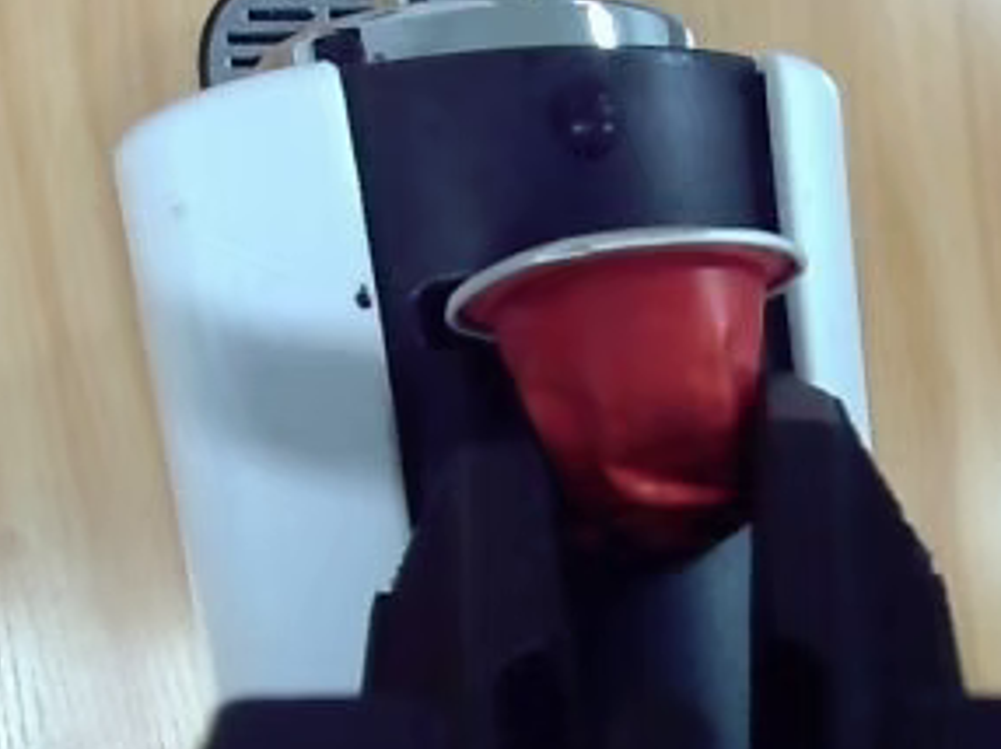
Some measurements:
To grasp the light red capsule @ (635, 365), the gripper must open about 3.4cm.
